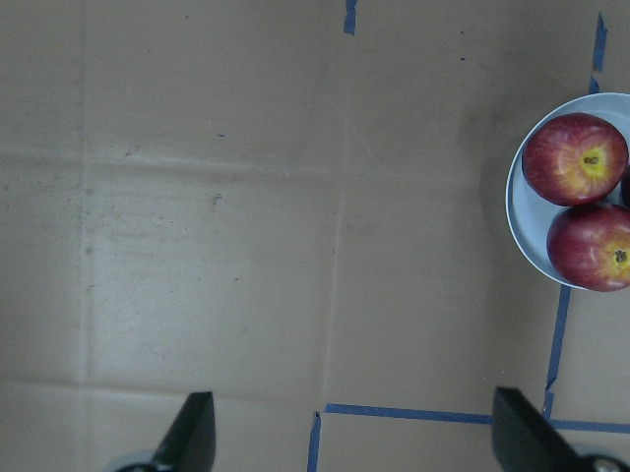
### To avoid the plate located at (530, 211), does the gripper go right or left?
a. right
b. left
b

### Suppose the gripper slides to the right. Is it moving toward the streaky red-orange apple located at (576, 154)?
a. Yes
b. No
a

### In which vertical direction within the image would the gripper move away from the streaky red-orange apple?
a. up
b. down
b

